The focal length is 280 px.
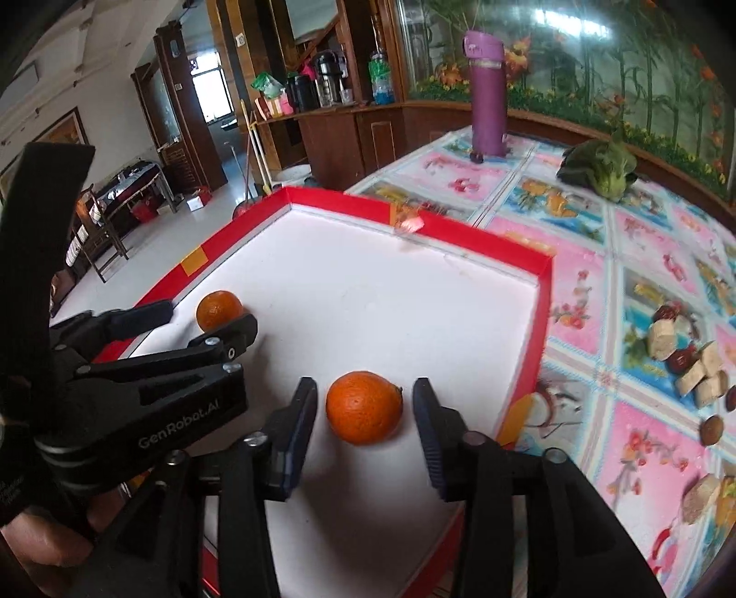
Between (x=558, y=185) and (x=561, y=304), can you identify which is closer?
(x=561, y=304)

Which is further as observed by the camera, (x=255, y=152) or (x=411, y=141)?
(x=255, y=152)

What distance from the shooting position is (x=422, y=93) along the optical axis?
1070 millimetres

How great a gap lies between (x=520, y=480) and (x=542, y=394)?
90 millimetres

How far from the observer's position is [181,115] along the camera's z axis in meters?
2.161

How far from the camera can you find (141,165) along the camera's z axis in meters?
2.563

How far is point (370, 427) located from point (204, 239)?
95.47 inches

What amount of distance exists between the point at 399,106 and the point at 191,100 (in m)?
2.836

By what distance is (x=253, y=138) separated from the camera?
1.611m

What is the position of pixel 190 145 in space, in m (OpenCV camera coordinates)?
(-2.077, -1.982, 2.479)

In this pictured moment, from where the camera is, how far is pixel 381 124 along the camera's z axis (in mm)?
1205

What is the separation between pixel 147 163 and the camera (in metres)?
2.654

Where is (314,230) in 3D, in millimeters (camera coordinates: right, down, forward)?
(-47, -76, 256)

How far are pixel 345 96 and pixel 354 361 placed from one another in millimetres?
1674

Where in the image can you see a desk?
(620, 239)

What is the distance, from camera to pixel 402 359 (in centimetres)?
15.8

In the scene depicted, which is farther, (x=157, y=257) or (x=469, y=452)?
(x=157, y=257)

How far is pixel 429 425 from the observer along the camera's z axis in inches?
3.55
